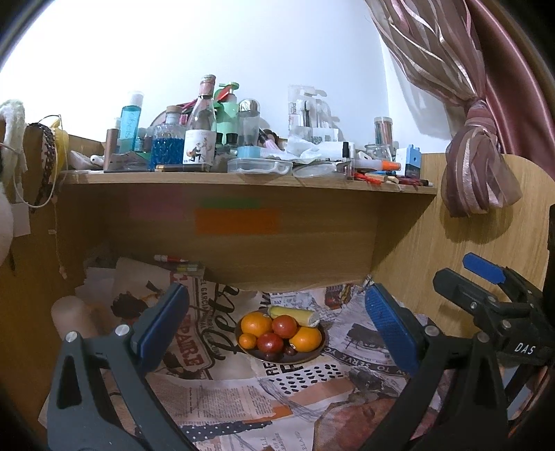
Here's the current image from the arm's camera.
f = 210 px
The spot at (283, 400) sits 253 mm from the camera.
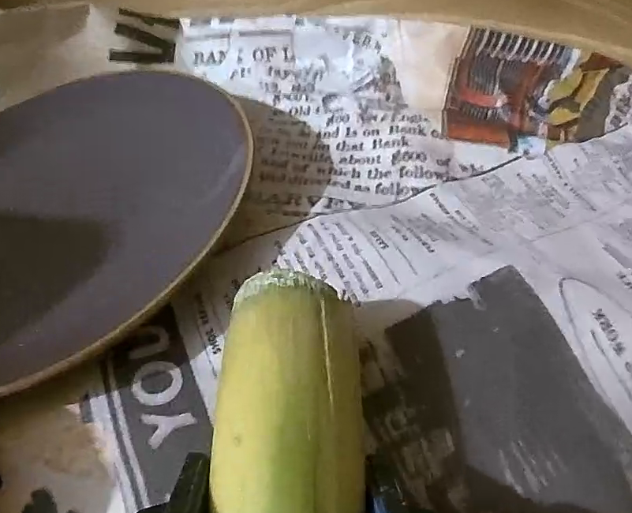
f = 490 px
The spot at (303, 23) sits 261 mm from the camera.
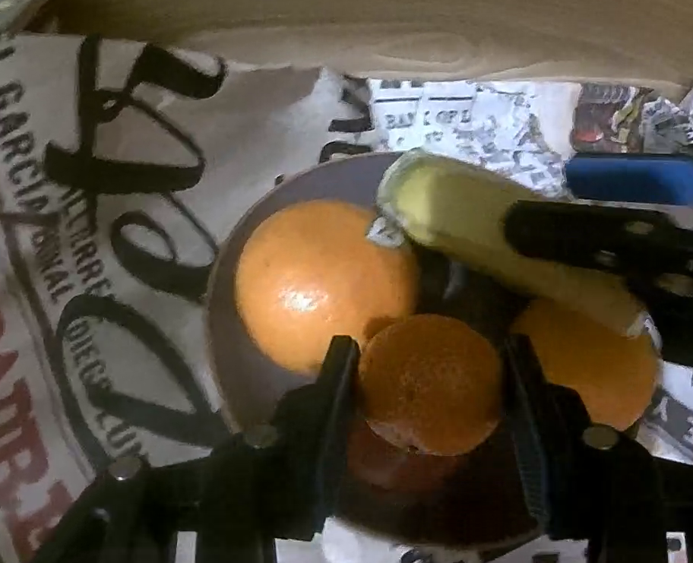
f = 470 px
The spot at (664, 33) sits 272 mm from the camera.
